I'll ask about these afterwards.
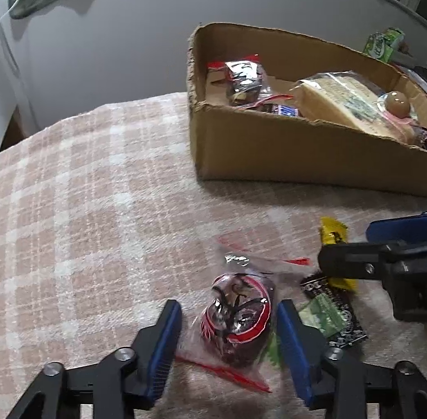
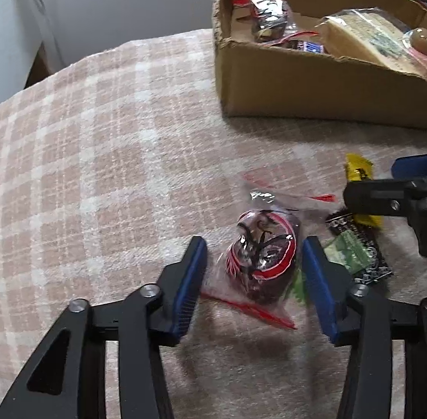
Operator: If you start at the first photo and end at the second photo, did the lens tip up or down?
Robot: down
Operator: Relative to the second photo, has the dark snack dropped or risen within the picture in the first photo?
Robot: dropped
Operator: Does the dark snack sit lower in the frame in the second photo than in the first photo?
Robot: no
